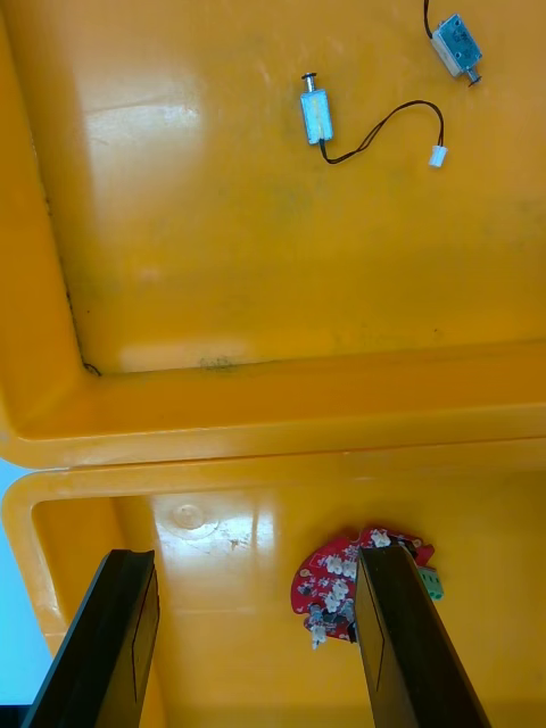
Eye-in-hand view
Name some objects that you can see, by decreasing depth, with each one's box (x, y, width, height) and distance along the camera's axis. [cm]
1. yellow plastic bin: [3, 442, 543, 286], 28.2 cm
2. green terminal block: [417, 566, 27, 35], 27.3 cm
3. yellow plastic bin: [0, 0, 546, 468], 22.4 cm
4. small metal solenoid: [300, 73, 33, 71], 19.6 cm
5. small metal solenoid: [431, 14, 51, 71], 18.5 cm

